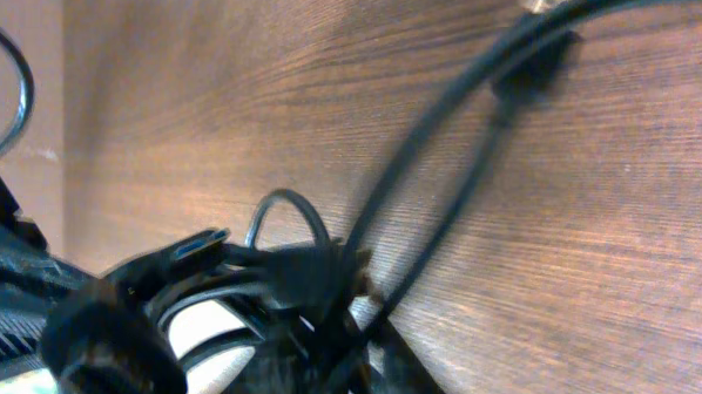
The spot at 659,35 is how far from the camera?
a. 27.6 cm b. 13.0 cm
b
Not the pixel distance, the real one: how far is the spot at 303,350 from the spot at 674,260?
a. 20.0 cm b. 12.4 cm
b
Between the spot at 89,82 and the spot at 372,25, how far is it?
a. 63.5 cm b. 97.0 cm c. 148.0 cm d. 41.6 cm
a
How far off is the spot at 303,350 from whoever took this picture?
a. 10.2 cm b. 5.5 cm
a
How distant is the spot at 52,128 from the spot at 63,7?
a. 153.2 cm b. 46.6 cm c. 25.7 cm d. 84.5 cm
c
